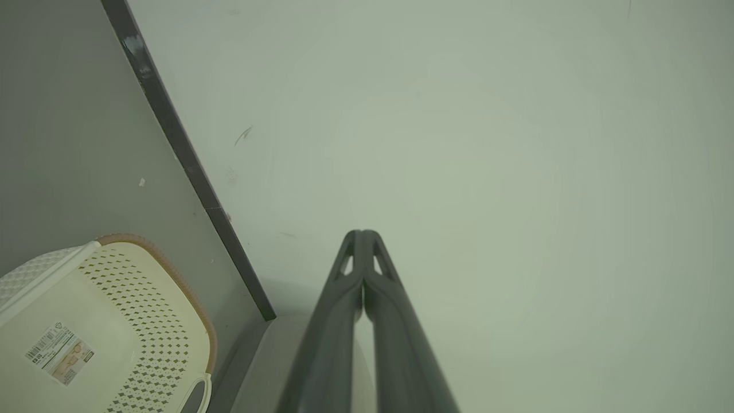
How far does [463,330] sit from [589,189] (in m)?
0.509

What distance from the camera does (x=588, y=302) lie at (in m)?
0.684

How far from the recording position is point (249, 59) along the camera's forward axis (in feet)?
1.617

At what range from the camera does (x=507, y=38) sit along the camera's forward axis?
435mm

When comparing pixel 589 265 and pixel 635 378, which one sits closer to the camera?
pixel 589 265

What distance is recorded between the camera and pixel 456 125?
51.7 cm

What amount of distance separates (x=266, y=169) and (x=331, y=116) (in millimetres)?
189

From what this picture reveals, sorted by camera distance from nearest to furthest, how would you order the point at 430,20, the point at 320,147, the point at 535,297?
the point at 430,20 → the point at 320,147 → the point at 535,297

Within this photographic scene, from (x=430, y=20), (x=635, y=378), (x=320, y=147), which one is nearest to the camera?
(x=430, y=20)

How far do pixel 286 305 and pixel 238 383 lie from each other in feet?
0.876

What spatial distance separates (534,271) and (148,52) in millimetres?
933

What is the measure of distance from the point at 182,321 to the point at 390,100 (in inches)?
20.32

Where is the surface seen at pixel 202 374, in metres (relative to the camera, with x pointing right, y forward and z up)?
(-0.268, 0.440, -0.287)

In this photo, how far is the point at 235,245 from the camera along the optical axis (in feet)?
2.386

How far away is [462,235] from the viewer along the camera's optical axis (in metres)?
0.641

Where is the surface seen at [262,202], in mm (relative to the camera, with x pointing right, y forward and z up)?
(-242, 652, -11)

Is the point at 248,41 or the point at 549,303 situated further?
the point at 549,303

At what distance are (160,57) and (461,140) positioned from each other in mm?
583

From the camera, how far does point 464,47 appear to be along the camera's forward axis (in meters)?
0.450

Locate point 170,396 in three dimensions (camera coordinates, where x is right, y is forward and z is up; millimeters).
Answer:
(-306, 414, -309)

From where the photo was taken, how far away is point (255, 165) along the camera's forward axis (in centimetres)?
60.2

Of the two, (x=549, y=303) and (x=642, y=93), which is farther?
(x=549, y=303)

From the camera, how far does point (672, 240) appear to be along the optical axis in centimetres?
56.8
